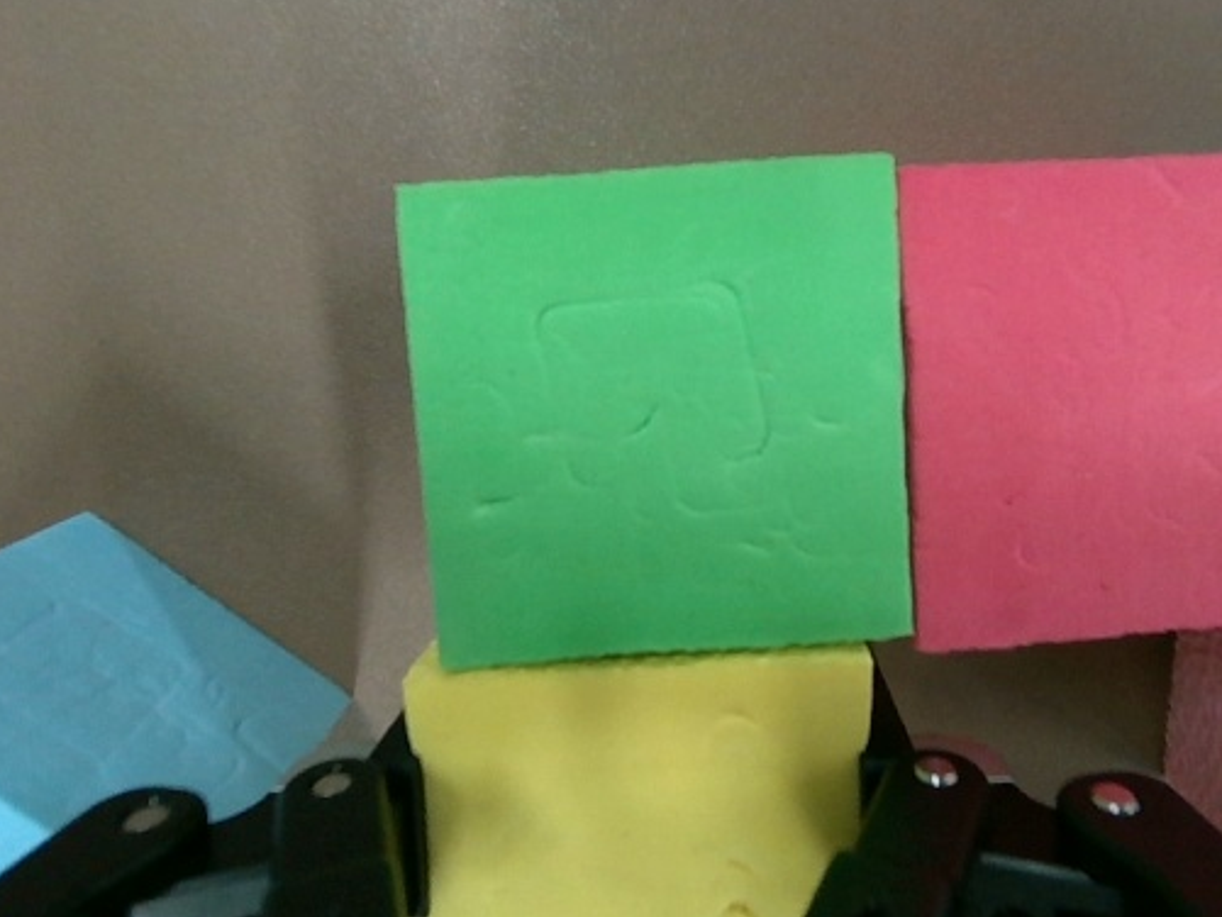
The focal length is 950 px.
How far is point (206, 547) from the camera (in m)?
0.174
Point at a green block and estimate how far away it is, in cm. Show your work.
Pixel: (657, 357)
Opposite edges: (418, 429), (900, 394)
Apparent size = sqrt((900 - 418)^2 + (429 - 394)^2) = 483 px
Real size: about 5.9 cm
Depth = focal length * real size / apparent size = 950 * 5.9 / 483 = 11.6 cm
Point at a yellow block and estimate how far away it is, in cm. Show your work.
Pixel: (669, 786)
Opposite edges: (428, 782), (857, 782)
Apparent size = 857 - 428 = 429 px
Real size: about 5.5 cm
Depth = focal length * real size / apparent size = 950 * 5.5 / 429 = 12.2 cm
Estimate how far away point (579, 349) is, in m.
0.114
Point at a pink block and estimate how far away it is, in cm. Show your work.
Pixel: (1135, 328)
Opposite edges: (1131, 160), (1151, 630)
Apparent size = sqrt((1151 - 1131)^2 + (630 - 160)^2) = 470 px
Real size: about 6.0 cm
Depth = focal length * real size / apparent size = 950 * 6.0 / 470 = 12.1 cm
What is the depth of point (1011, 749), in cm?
18.5
